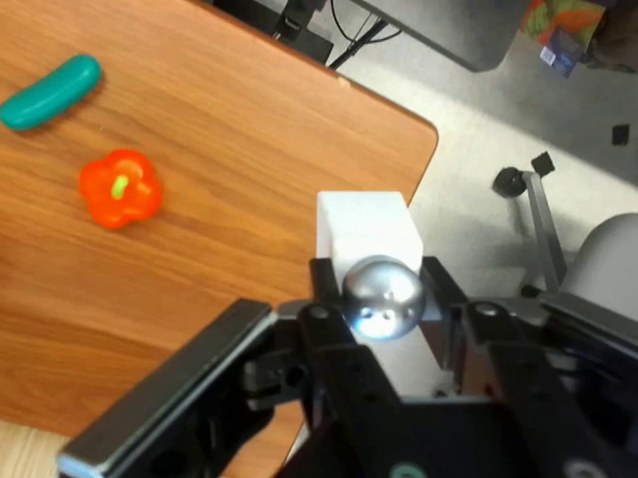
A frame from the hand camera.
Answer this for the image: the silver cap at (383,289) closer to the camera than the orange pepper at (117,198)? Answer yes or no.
yes

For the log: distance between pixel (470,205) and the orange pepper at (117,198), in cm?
approx. 108.0 cm

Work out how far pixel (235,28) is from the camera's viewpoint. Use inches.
approx. 13.4 in

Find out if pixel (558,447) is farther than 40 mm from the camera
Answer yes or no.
yes

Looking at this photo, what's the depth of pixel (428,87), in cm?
approx. 115.5 cm

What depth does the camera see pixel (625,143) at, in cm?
approx. 132.1 cm

